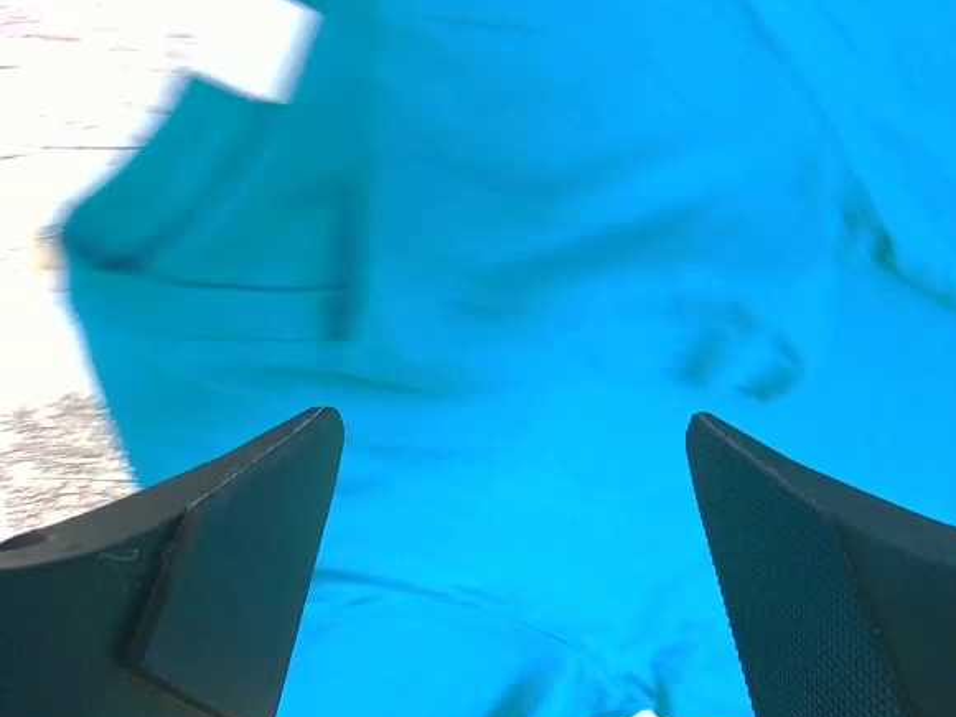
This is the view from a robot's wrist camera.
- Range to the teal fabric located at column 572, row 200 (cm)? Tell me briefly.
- 20.2 cm from the camera.
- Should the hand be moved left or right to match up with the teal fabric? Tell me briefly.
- That's right.
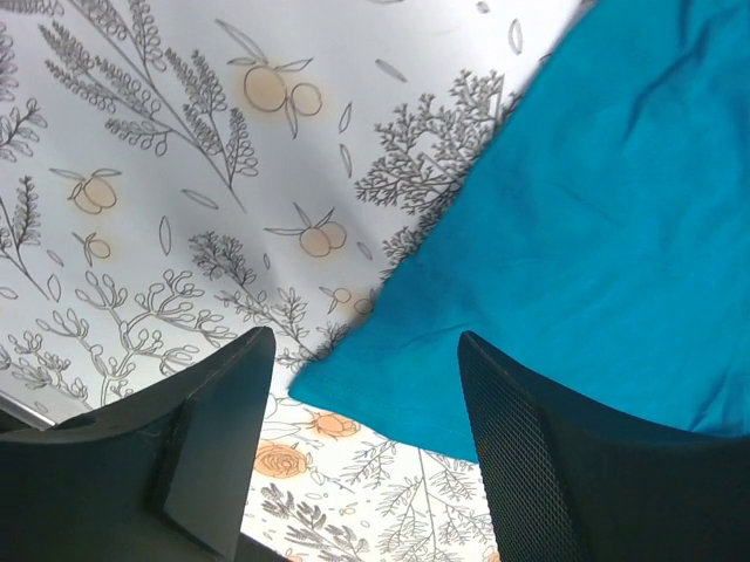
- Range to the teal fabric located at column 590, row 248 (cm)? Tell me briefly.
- 14.8 cm from the camera.
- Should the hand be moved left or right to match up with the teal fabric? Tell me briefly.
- That's right.
